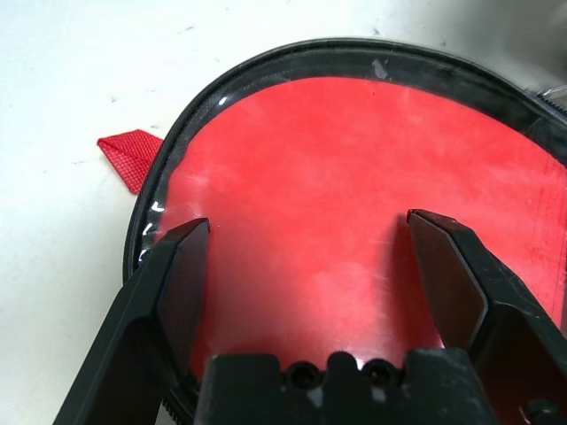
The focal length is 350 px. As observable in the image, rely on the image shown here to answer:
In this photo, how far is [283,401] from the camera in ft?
0.188

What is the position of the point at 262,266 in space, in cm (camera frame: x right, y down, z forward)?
(-0.7, 1.8, 11.7)

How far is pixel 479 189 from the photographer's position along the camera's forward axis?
0.425ft

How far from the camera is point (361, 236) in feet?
0.397

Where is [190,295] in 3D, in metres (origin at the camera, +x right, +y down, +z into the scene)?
(-0.026, 0.023, 0.100)

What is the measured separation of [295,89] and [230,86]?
0.026 meters

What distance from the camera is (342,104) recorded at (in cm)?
13.9

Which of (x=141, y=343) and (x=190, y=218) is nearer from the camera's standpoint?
(x=141, y=343)

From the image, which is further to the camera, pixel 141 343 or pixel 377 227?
pixel 377 227

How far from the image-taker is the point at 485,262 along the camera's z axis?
3.30 inches

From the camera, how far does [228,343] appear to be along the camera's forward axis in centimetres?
11.2

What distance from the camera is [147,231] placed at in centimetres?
12.0

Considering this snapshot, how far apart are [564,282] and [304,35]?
0.479 ft

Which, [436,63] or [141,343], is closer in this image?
[141,343]

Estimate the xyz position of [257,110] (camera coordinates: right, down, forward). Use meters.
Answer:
(-0.010, -0.040, 0.135)

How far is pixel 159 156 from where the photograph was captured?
0.124 metres

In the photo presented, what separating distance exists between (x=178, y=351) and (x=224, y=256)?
3.8 centimetres

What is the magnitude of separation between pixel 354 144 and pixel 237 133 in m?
0.044

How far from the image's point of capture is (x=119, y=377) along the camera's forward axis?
68 millimetres

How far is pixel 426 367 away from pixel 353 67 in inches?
4.77

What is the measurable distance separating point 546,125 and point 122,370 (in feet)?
0.549
